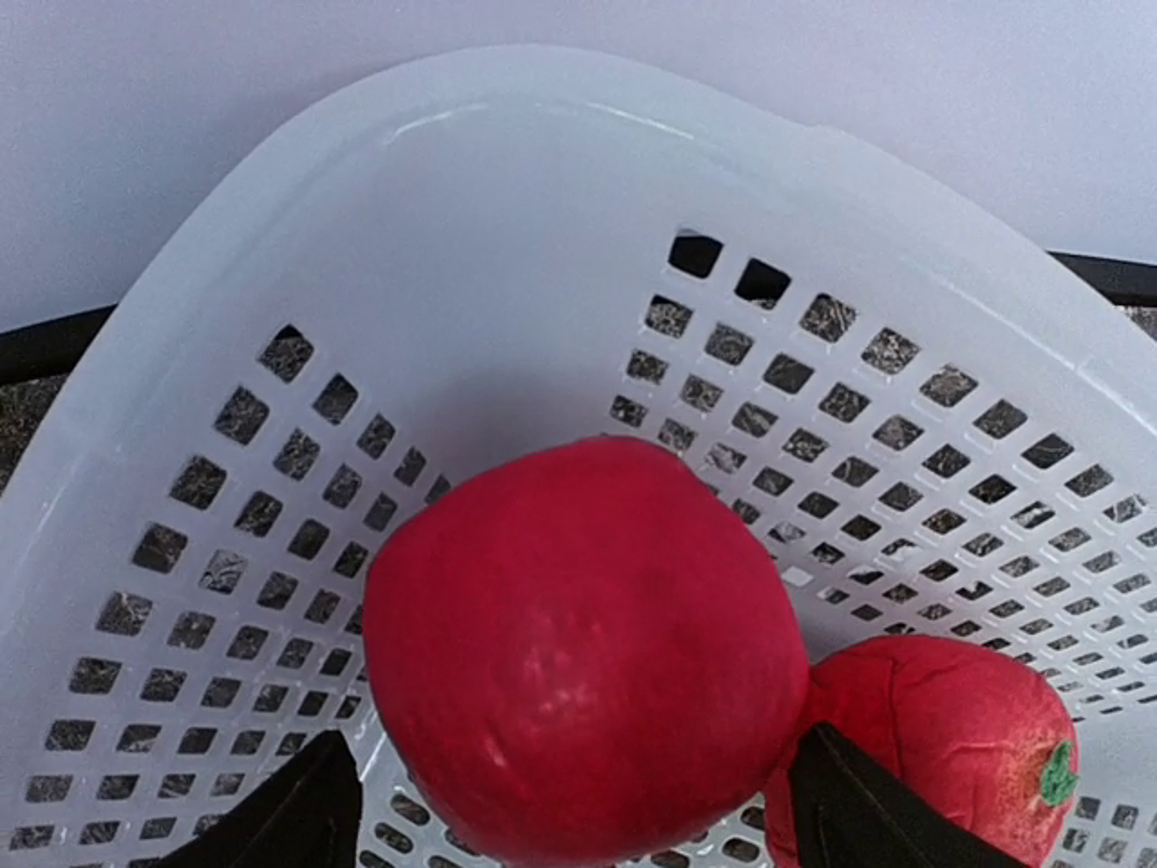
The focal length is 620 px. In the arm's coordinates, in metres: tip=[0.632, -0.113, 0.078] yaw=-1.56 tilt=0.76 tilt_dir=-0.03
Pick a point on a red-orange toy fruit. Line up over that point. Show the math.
Red-orange toy fruit: pixel (584, 646)
Where the gripper would land: (577, 765)
Error right in the image ≈ -0.001 m
Error up in the image ≈ 0.021 m
Image right, in the arm's axes = (cos(yaw), sin(yaw)) = (cos(-1.56), sin(-1.56)) = (0.011, -1.000)
Image up, in the arm's axes = (-sin(yaw), cos(yaw)) = (1.000, 0.011)
Move = error right × image right + error up × image up = -0.001 × (0.011, -1.000) + 0.021 × (1.000, 0.011) = (0.021, 0.001) m
Target = tip + move = (0.632, -0.113) + (0.021, 0.001) = (0.653, -0.112) m
Distance to move = √(0.021² + 0.001²) = 0.021 m
Lined up before the move (within 0.02 m)? 0.021 ≥ 0.02, so no
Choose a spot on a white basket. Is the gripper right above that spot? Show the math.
White basket: pixel (460, 226)
Where the gripper would land: (577, 765)
Error right in the image ≈ -0.017 m
Error up in the image ≈ 0.076 m
Image right, in the arm's axes = (cos(yaw), sin(yaw)) = (cos(-1.56), sin(-1.56)) = (0.011, -1.000)
Image up, in the arm's axes = (-sin(yaw), cos(yaw)) = (1.000, 0.011)
Move = error right × image right + error up × image up = -0.017 × (0.011, -1.000) + 0.076 × (1.000, 0.011) = (0.076, 0.018) m
Target = tip + move = (0.632, -0.113) + (0.076, 0.018) = (0.708, -0.095) m
Distance to move = √(0.076² + 0.018²) = 0.078 m
Lined up (within 0.02 m)? 0.078 ≥ 0.02, so no
